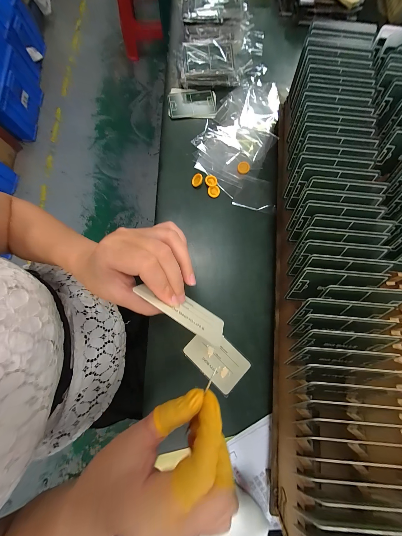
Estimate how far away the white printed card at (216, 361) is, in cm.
26.1
